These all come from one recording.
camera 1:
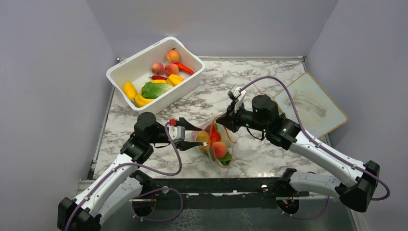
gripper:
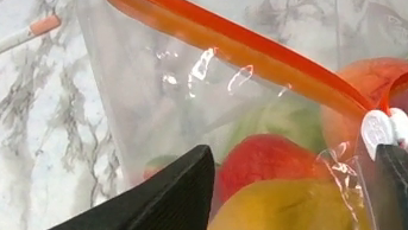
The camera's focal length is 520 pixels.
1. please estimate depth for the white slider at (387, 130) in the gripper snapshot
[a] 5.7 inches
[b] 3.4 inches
a
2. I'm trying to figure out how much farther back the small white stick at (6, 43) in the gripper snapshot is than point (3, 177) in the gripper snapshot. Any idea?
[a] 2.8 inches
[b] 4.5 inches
b
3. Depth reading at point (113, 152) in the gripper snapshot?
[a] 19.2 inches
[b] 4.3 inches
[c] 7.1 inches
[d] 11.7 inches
a
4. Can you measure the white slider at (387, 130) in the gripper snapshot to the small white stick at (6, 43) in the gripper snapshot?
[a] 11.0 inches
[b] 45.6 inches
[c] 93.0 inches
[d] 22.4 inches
d
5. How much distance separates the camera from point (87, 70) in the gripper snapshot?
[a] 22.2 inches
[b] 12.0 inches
a
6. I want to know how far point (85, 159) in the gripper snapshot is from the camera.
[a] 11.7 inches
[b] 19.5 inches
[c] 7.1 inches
b
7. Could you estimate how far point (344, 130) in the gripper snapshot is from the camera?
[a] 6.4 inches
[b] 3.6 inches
a
